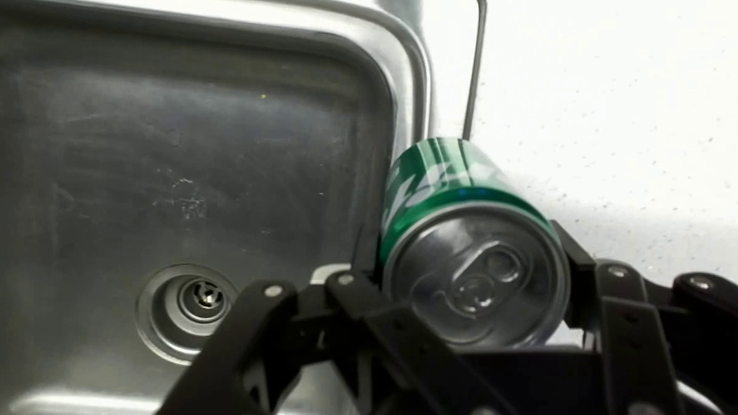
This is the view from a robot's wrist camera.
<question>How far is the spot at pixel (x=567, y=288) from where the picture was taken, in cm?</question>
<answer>13.8</answer>
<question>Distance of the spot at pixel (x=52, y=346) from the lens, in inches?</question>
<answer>19.2</answer>
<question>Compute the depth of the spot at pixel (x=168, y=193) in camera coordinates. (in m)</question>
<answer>0.444</answer>
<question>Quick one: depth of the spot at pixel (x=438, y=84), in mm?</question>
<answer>296</answer>
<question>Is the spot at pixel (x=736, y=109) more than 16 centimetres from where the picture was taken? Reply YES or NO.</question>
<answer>YES</answer>
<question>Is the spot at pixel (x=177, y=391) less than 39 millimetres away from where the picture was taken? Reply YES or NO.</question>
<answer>NO</answer>
